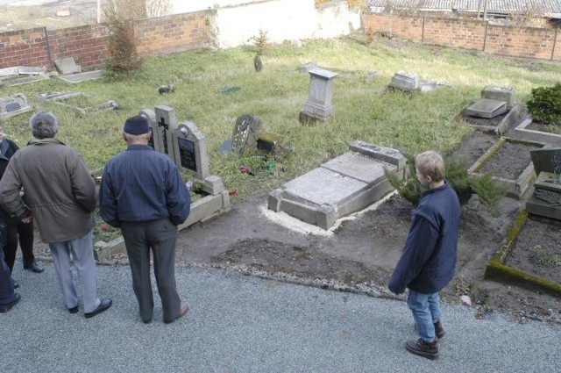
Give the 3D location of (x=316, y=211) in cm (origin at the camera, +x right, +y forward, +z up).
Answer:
(45, 667, -31)

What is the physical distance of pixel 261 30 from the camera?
2117cm

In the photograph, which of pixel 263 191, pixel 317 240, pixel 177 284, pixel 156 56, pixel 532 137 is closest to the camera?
pixel 177 284

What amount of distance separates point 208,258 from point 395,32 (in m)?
23.1

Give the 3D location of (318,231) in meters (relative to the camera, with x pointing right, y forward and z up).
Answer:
(0.48, 6.61, -0.56)

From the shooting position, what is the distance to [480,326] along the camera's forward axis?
4.48 metres

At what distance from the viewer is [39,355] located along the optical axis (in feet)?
13.6

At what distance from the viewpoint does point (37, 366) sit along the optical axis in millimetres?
4035

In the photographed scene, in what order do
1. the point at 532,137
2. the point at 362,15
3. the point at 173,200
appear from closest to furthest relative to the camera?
the point at 173,200, the point at 532,137, the point at 362,15

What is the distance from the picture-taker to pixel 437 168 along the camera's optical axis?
364cm

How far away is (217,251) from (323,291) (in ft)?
5.28

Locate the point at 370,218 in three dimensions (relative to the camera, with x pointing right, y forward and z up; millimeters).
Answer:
(1180, 6926, -426)

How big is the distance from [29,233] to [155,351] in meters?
2.05

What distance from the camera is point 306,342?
4.26 metres

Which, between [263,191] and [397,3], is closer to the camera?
[263,191]

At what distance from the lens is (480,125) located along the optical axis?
10555 mm

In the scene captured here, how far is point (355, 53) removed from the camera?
2066cm

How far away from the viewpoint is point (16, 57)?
53.2ft

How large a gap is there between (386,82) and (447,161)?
738 cm

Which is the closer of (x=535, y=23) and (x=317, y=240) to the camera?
(x=317, y=240)

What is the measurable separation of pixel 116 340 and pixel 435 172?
283cm

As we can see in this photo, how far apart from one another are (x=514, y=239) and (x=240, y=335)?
3410mm

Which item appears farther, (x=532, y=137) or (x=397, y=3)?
(x=397, y=3)
